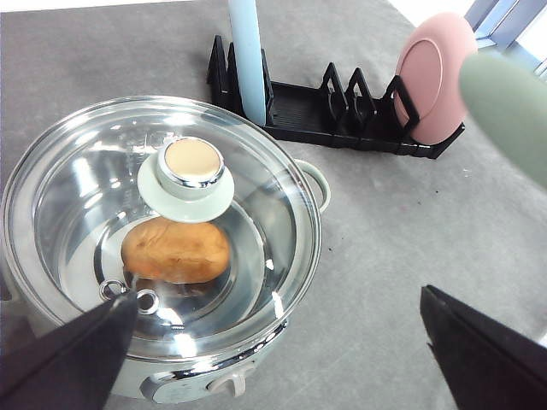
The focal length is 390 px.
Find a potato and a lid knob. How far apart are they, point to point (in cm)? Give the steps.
Potato: pixel (169, 251), depth ≈ 33.6 cm
Lid knob: pixel (185, 183), depth ≈ 26.8 cm
Offset across the image ≈ 6.3 cm
Depth offset = 33.6 - 26.8 = 6.8 cm
Total distance = √(offset across the image² + depth offset²) = √(6.3² + 6.8²) = 9.3 cm
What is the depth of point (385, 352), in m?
0.46
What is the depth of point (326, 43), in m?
0.82
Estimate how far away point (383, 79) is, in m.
0.80
